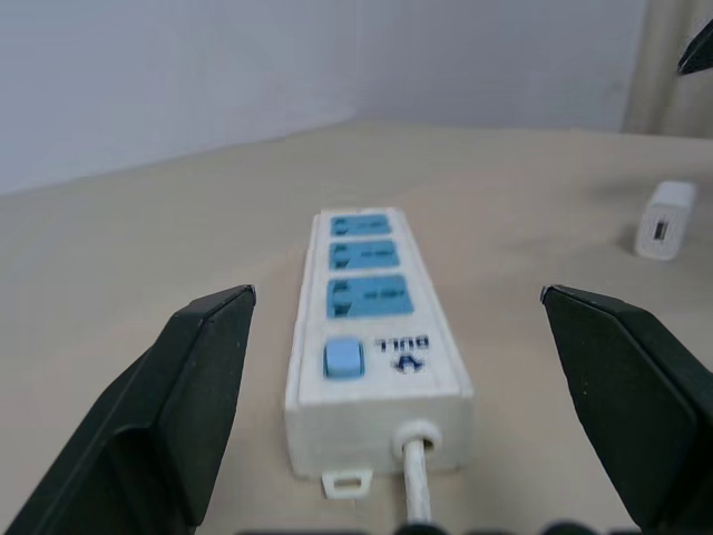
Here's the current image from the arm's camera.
- Measured from the camera, is the surface at (215, 394) farther than the surface at (633, 84)?
Options: Yes | No
- No
- Measured from the camera, is the surface at (445, 375) farther than the surface at (201, 288)?
Options: Yes | No
- No
- Measured from the camera, is the surface at (409, 389) farther than the surface at (320, 302)?
Options: Yes | No
- No
- Find the distance between the surface at (320, 302) and the surface at (690, 427).
Options: 13.4 centimeters | 7.9 centimeters
- 13.4 centimeters
- At what distance from the camera does the surface at (690, 427) appear?
Options: 9.1 centimeters | 3.9 centimeters | 6.0 centimeters
- 6.0 centimeters
- what is distance between the surface at (633, 84) and the surface at (215, 394)
Options: 57.1 centimeters | 130.7 centimeters | 86.4 centimeters | 37.7 centimeters
- 130.7 centimeters
- Judging from the image, how far is the surface at (201, 288) from the surface at (445, 375)?
Options: 7.1 centimeters | 4.4 centimeters | 11.4 centimeters | 18.4 centimeters
- 18.4 centimeters
